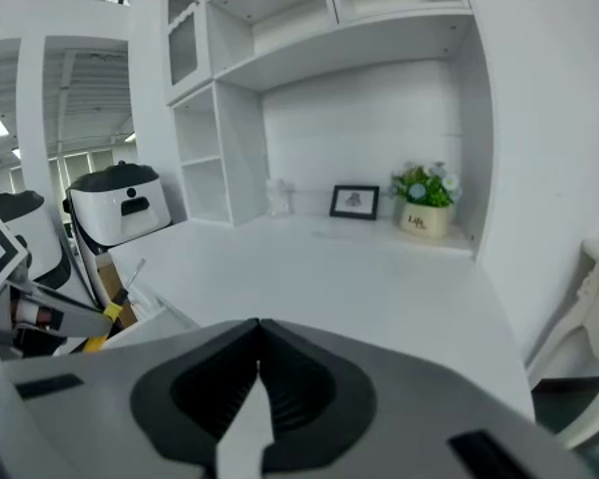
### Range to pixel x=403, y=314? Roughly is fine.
Roughly 0.28 metres.

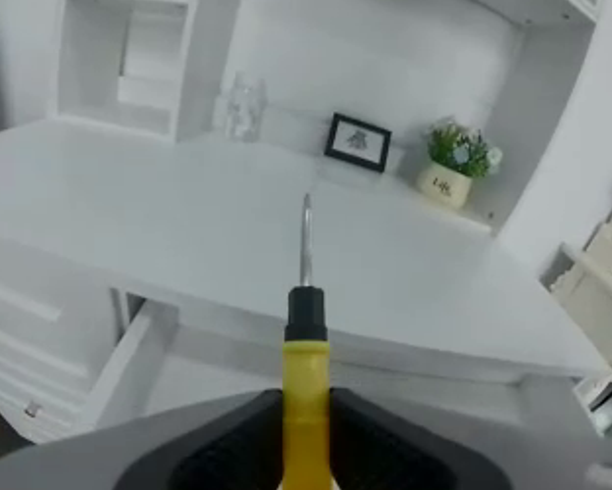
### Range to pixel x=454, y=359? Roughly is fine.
Roughly 0.24 metres.

